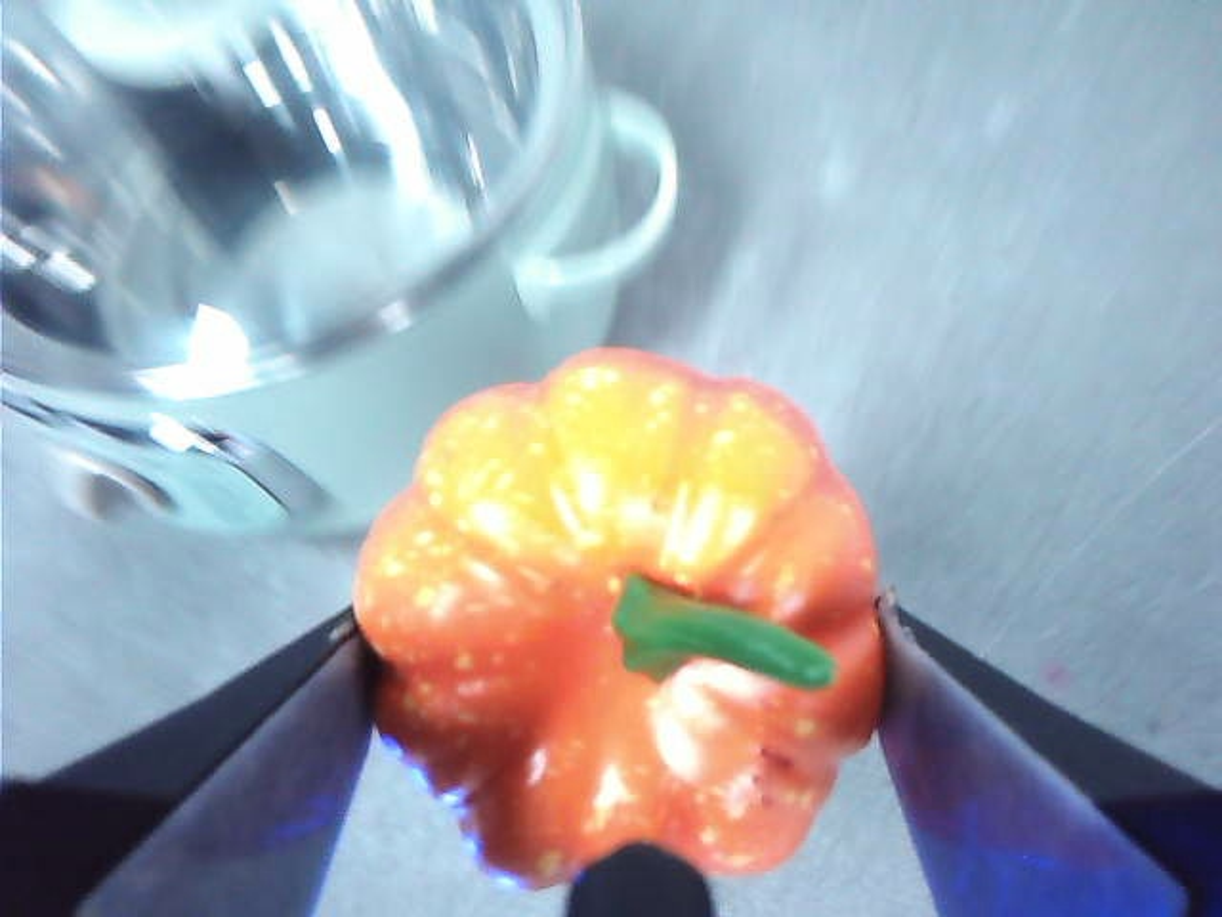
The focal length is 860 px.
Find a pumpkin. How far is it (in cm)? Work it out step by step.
Pixel: (619, 621)
Opposite edges: (363, 632), (873, 597)
Span in pixels = √((873 - 363)² + (632 - 597)²) = 511 px
Real span ≈ 6.3 cm
Depth = focal length × real span / span in pixels = 860 × 6.3 / 511 = 10.6 cm
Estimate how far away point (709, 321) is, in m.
0.401
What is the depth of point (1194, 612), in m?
0.338
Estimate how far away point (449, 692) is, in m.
0.100
